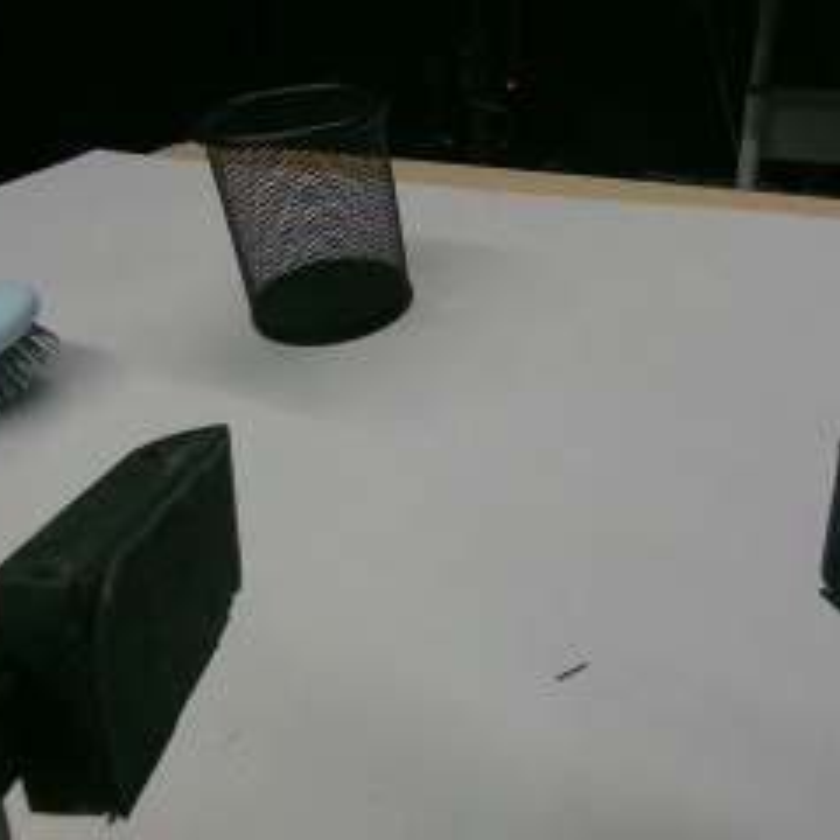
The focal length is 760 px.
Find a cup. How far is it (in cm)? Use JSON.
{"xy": [292, 141], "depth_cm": 30.3}
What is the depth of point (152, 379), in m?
0.350
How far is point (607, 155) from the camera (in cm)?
188.5
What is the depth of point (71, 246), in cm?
49.3
